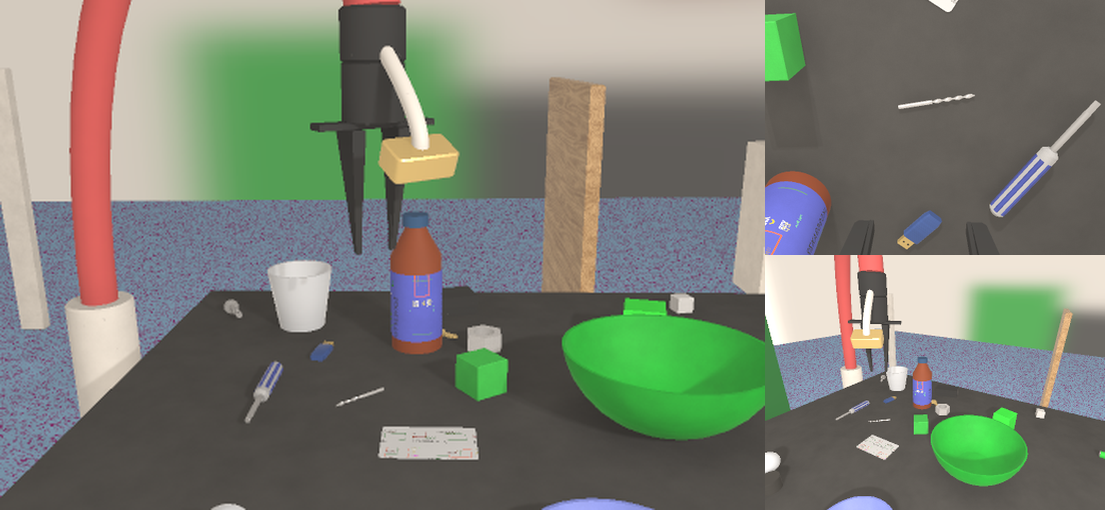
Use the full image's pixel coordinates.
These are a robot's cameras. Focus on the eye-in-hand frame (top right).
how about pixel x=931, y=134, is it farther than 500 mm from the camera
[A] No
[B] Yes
A
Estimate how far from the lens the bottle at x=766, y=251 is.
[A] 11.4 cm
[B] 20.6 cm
B
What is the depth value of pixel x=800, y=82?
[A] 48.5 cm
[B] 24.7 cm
B
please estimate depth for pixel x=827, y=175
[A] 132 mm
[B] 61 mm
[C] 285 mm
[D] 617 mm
C
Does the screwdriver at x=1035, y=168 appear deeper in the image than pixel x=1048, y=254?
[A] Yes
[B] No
B
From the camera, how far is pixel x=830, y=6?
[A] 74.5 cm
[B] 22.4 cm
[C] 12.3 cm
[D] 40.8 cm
B
